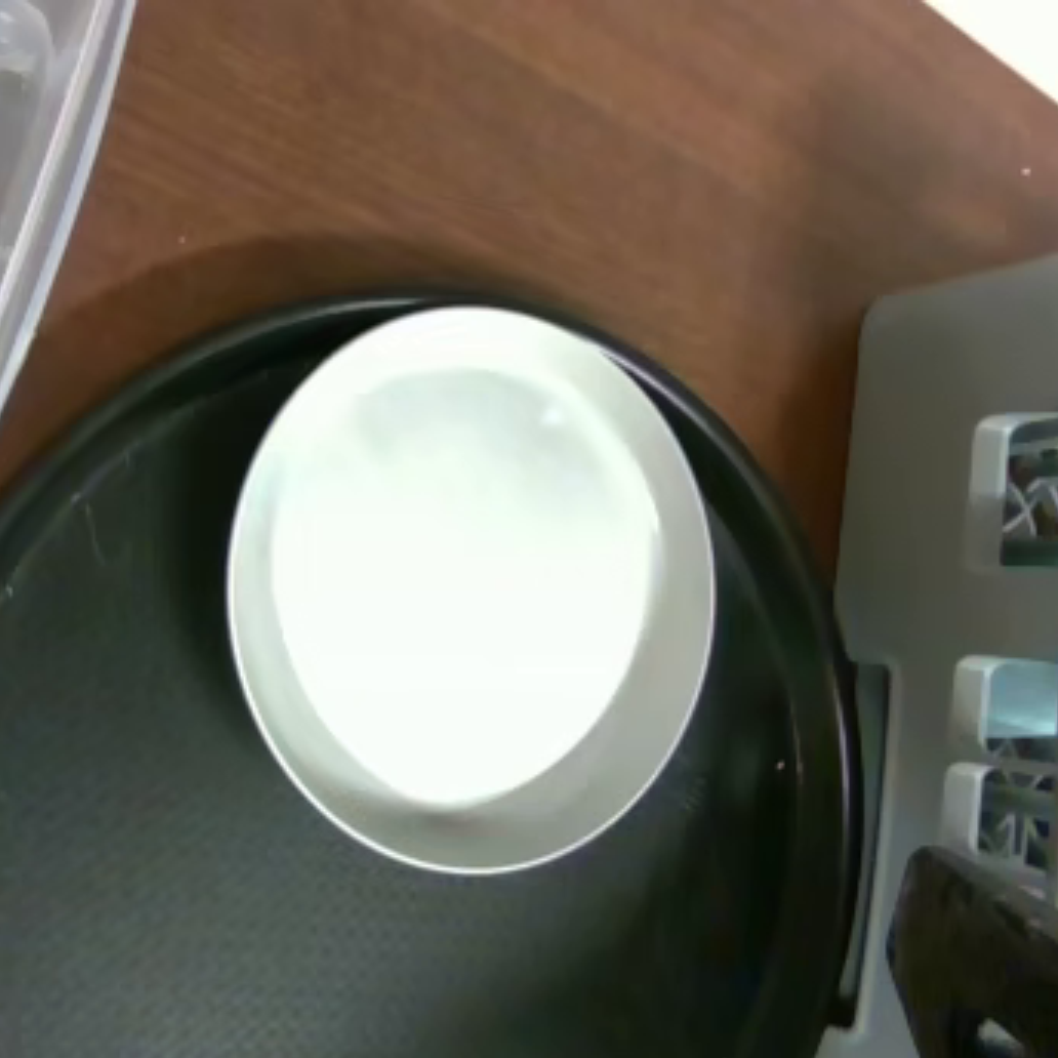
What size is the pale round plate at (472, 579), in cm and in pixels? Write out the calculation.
Physical size ≈ 18.9 cm
Edge pixels: (470, 309), (470, 871)
Size in the image = 871 - 309 = 562 px
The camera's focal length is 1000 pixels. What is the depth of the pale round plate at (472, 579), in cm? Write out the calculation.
Distance = focal length * physical size / size in the image = 1000 * 18.9 / 562 = 33.6 cm
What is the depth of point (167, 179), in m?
0.31
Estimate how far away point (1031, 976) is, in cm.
7.5
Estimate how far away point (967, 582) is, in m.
0.39
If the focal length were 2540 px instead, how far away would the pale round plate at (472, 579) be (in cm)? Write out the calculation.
Distance = focal length * physical size / size in the image = 2540 * 18.9 / 562 = 85.4 cm
